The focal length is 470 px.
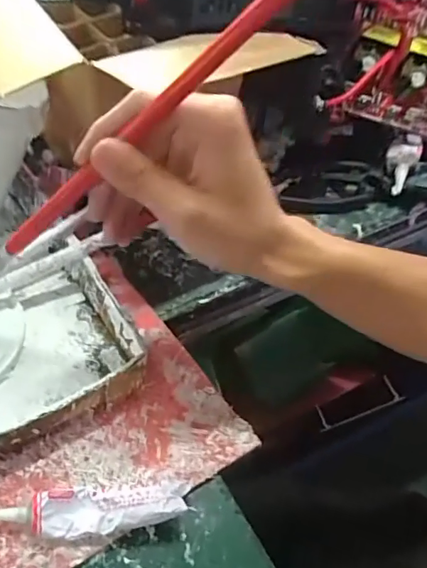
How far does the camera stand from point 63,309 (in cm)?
38.0

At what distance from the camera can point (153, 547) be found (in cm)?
26.8

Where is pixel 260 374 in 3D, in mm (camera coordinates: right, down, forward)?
(114, 241, 1201)

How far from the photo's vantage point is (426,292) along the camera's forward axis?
0.318m

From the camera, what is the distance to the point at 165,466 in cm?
30.2

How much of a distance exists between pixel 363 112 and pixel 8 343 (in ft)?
1.276

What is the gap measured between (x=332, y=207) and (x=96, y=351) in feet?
0.871

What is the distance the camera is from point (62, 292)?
0.393 metres

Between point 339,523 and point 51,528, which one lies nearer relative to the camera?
point 51,528

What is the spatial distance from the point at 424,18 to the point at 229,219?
388 mm

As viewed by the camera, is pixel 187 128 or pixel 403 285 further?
pixel 403 285

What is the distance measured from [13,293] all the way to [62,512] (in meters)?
0.192

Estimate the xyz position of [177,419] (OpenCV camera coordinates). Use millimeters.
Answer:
(-26, 100, 327)

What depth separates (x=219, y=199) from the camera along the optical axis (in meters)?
0.261

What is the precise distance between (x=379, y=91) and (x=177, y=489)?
42.3 centimetres

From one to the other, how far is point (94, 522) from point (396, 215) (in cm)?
39.0

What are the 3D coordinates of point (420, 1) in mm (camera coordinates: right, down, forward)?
(182, -247, 554)

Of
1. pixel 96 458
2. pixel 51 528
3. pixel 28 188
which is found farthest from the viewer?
pixel 28 188

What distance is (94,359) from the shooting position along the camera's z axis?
35.2 centimetres

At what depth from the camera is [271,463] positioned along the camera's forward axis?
1050 millimetres

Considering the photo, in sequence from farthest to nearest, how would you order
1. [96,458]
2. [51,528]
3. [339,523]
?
[339,523], [96,458], [51,528]

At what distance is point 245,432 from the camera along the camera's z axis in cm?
33.3
